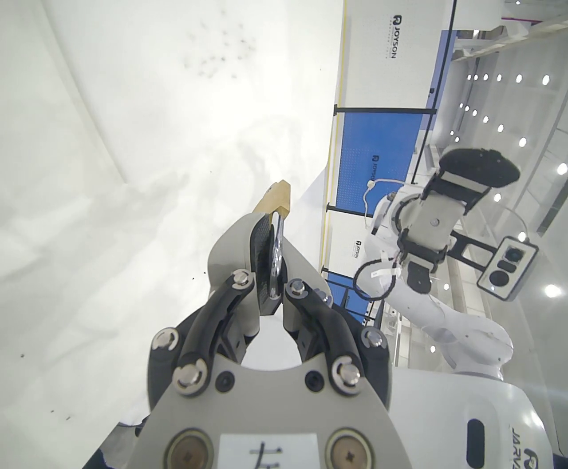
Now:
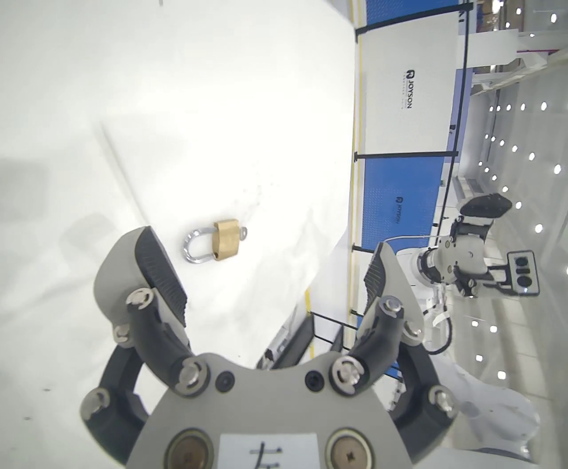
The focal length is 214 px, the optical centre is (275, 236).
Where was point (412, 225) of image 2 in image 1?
[385, 186]
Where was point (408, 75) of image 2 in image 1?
[395, 21]
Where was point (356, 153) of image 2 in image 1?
[336, 106]
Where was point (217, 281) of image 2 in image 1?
[167, 152]
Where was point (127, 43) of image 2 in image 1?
out of view
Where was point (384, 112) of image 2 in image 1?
[367, 61]
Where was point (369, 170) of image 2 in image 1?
[348, 126]
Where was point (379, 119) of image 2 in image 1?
[362, 68]
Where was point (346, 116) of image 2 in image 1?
[335, 15]
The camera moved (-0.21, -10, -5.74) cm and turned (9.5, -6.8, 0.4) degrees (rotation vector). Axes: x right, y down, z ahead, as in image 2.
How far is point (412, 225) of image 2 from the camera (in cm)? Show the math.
In image 1: (385, 186)
Lens distortion: small
Without the rotation = (385, 186) rotated by (-9.5, 6.8, -0.4) degrees = (416, 219)
Shift in y = 219 - 225 = -6 px, too small to triangulate
Depth ≈ 312.7 cm
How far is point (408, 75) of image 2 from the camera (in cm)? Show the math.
In image 1: (395, 21)
Lens distortion: too large to triangulate
Depth ≈ 234.9 cm
